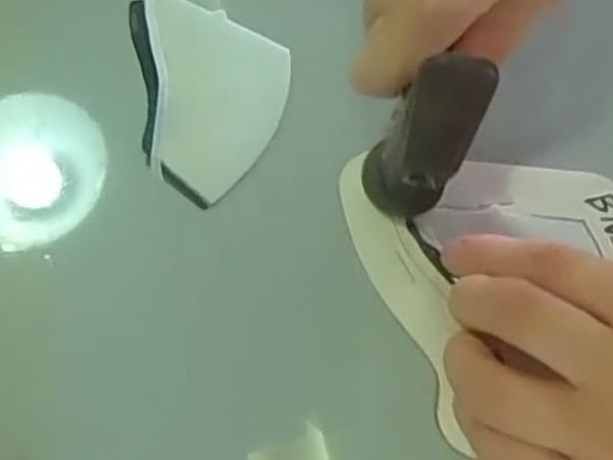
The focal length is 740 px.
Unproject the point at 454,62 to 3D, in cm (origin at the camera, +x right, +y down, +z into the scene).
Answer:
(3.9, -4.5, 19.4)

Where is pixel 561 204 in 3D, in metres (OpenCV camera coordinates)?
(0.096, -0.010, 0.281)

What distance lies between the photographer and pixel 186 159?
11.04 inches

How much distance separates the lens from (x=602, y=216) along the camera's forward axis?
11.04 inches

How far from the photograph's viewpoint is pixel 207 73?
0.288 m

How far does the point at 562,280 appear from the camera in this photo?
0.758 ft

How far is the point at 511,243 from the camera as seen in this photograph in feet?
0.817

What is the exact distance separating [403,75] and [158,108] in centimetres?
10.2

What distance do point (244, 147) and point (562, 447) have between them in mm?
150

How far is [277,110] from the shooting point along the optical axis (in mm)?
289

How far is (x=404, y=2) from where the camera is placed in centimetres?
22.0

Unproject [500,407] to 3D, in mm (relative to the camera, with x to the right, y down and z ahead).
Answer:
(58, 52, 226)

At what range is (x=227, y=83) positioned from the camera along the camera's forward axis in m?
0.289

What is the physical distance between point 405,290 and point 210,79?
11.1 cm

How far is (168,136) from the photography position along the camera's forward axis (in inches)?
11.10
